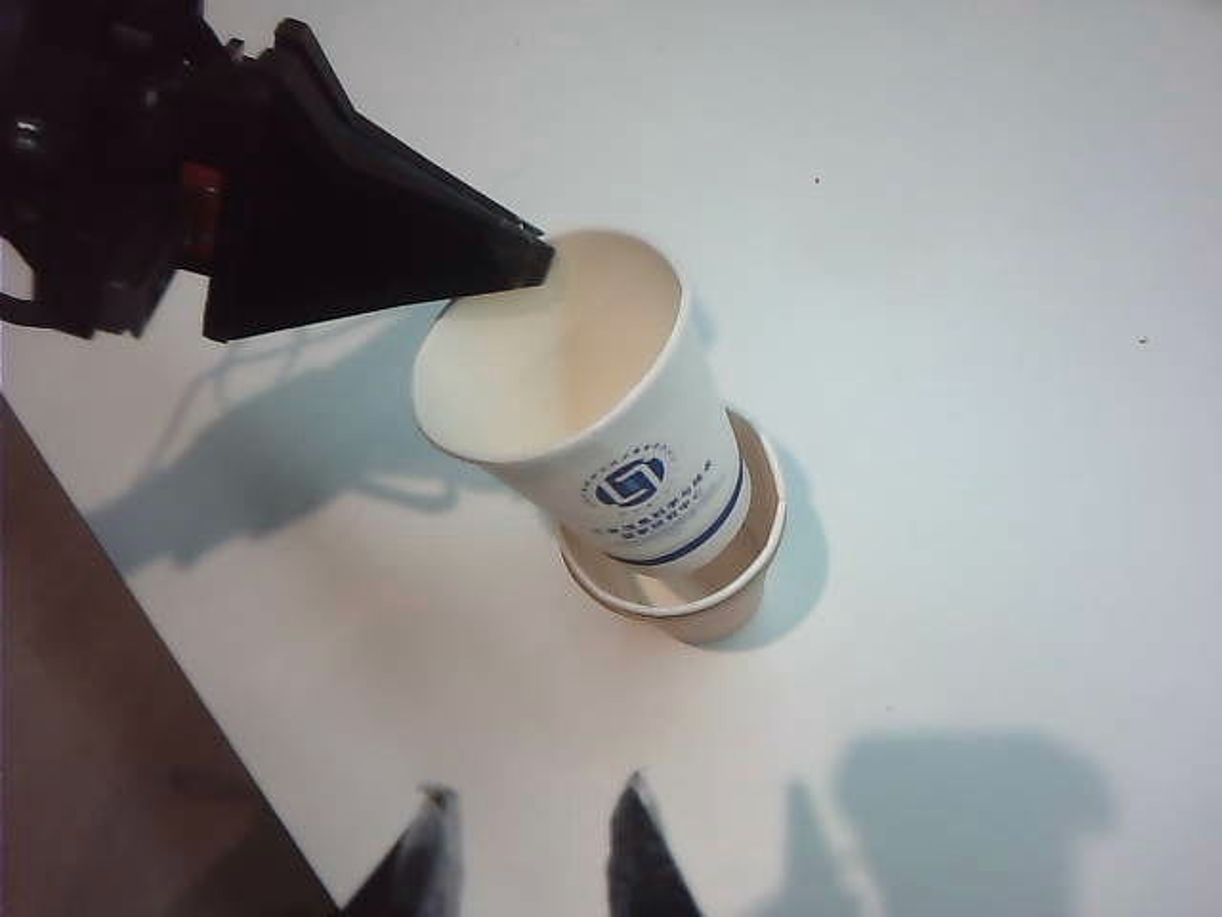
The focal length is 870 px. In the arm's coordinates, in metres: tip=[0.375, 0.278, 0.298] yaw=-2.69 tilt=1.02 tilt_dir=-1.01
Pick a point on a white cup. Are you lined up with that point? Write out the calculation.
White cup: pixel (569, 383)
Spot straight below the gripper: (720, 860)
Error right in the picture ≈ -0.029 m
Error up in the picture ≈ 0.121 m
Picture right, in the arm's axes = (cos(yaw), sin(yaw)) = (cos(-2.69), sin(-2.69)) = (-0.900, -0.436)
Picture up, in the arm's axes = (-sin(yaw), cos(yaw)) = (0.436, -0.900)
Move = error right × picture right + error up × picture up = -0.029 × (-0.900, -0.436) + 0.121 × (0.436, -0.900) = (0.079, -0.096) m
New position = tip + move = (0.375, 0.278) + (0.079, -0.096) = (0.454, 0.182) m
Length of the move = √(0.079² + (-0.096)²) = 0.124 m
Lined up (within 0.02 m)? 0.124 ≥ 0.02, so no
